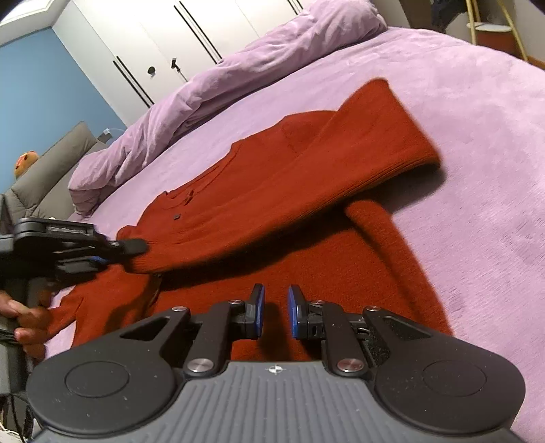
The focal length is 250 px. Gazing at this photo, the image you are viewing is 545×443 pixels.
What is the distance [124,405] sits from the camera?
0.120 feet

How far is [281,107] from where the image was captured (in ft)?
1.519

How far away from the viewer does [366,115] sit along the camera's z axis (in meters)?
0.204

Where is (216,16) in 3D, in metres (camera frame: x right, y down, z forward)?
(-0.483, -1.745, 1.486)

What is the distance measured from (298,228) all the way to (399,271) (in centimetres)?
8.9

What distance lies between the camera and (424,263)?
0.409ft

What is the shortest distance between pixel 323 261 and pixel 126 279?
0.277 meters

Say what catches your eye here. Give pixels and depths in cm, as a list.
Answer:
- rust-red henley sweater [306,239]: 18.4 cm
- lilac bed [476,136]: 15.6 cm

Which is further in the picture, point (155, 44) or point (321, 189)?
point (155, 44)

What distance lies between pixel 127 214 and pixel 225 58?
648 millimetres

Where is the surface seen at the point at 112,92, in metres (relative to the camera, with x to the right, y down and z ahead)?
(-1.651, -1.403, 1.911)

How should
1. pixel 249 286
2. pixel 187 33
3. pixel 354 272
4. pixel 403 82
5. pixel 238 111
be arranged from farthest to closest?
pixel 187 33 → pixel 238 111 → pixel 403 82 → pixel 249 286 → pixel 354 272

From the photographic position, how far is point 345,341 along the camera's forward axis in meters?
0.067

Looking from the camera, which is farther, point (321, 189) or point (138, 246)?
point (138, 246)

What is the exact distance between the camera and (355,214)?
0.161 metres

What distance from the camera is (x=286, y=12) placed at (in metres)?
1.462

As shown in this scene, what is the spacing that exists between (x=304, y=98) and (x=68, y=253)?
44.1cm

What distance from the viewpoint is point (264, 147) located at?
349mm
